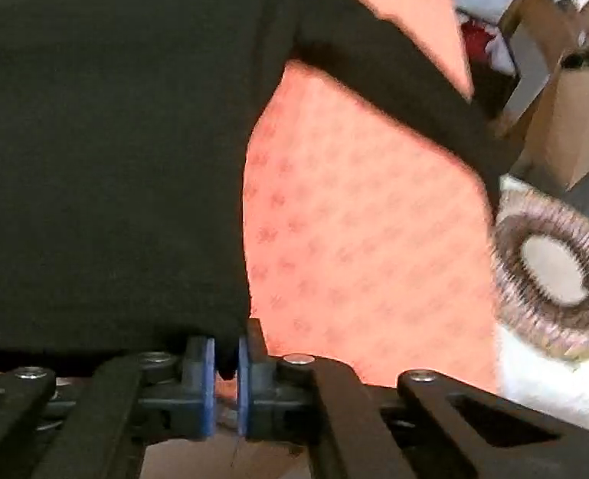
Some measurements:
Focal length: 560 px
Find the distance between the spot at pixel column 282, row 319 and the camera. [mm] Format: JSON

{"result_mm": 289}

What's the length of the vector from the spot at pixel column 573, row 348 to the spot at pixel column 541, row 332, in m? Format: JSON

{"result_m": 0.065}

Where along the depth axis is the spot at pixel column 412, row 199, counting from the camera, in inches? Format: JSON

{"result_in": 14.9}

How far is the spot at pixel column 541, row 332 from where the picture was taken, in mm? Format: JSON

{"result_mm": 808}

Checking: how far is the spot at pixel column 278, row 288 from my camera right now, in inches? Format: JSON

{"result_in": 11.8}

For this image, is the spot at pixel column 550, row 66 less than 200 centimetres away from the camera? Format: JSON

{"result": true}

